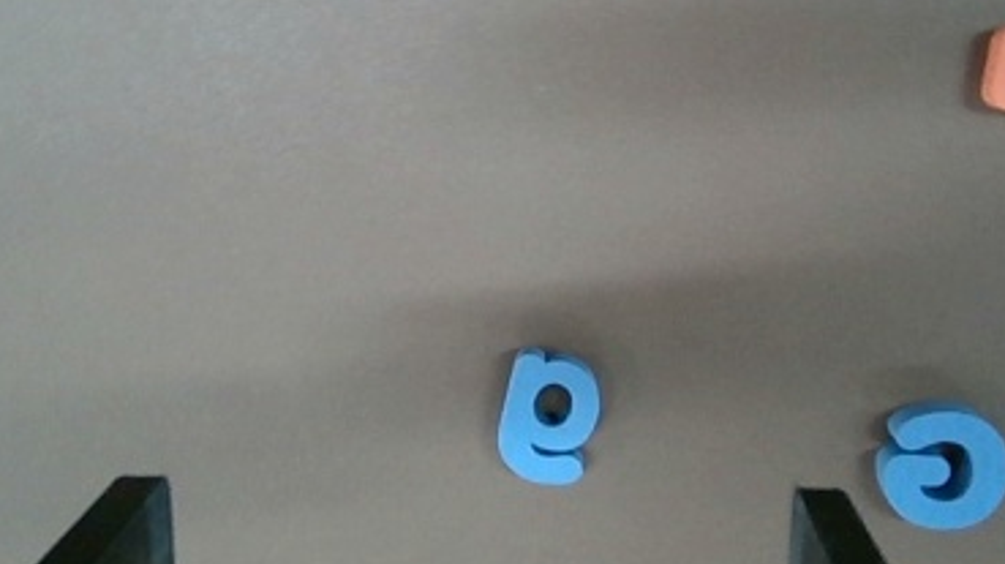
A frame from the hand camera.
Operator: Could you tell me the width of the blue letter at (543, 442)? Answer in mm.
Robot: 23 millimeters.
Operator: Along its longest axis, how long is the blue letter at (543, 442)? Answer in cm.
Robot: 3.3 centimeters.
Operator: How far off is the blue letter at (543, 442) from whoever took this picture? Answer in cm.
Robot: 26.8 centimeters.
